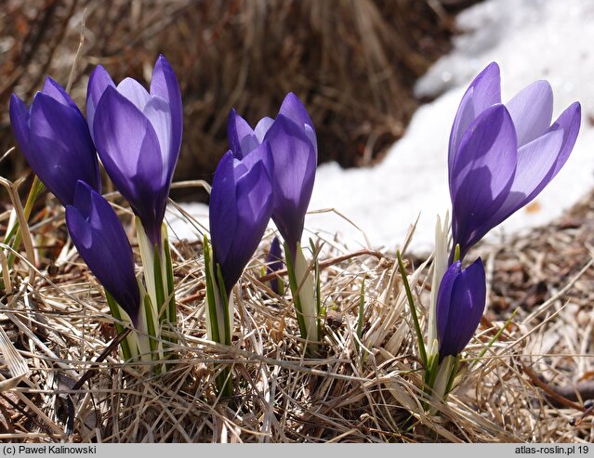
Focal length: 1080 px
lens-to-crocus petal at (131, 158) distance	30.0 centimetres
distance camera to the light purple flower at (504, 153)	30.3 centimetres
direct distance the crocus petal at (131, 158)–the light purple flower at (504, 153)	10.4 centimetres
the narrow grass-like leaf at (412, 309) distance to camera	32.2 centimetres
